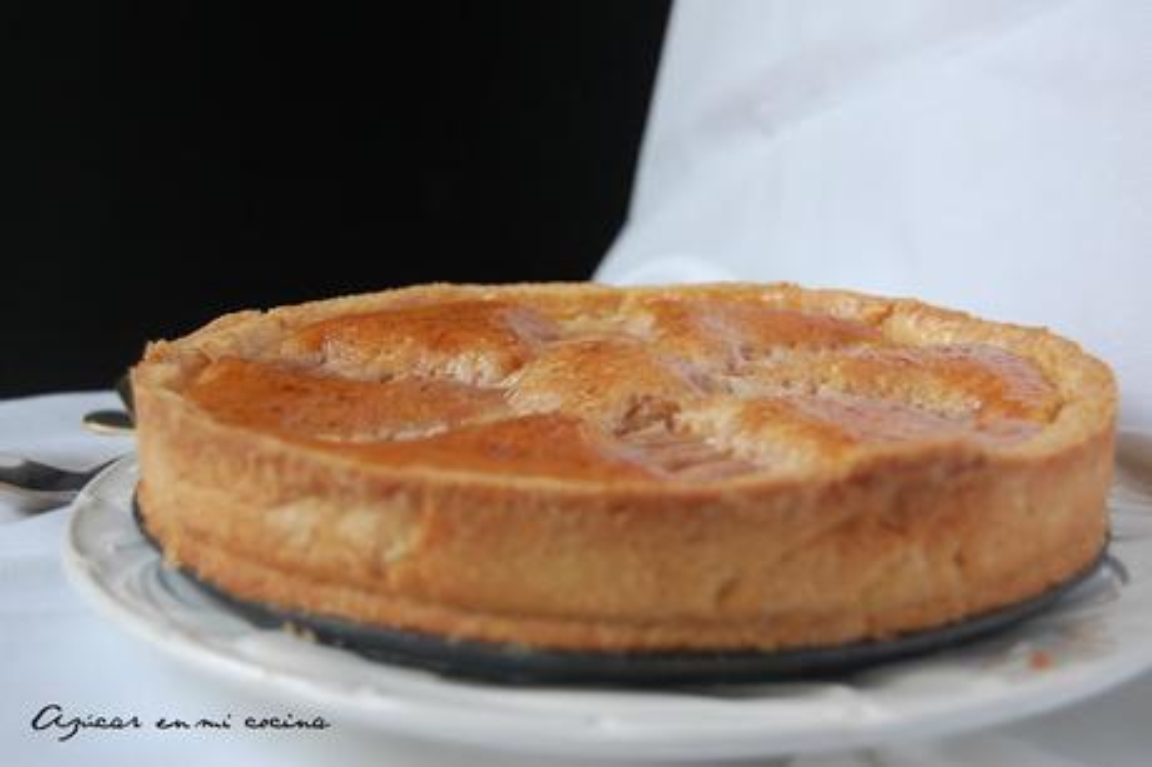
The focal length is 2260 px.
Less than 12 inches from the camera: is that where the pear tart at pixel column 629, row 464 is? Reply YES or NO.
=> NO
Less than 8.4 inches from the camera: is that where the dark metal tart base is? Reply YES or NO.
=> NO
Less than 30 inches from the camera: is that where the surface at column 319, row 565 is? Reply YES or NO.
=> YES
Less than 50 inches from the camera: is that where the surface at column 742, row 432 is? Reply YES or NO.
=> YES
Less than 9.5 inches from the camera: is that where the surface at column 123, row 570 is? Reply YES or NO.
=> NO
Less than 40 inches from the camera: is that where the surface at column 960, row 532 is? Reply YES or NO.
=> YES
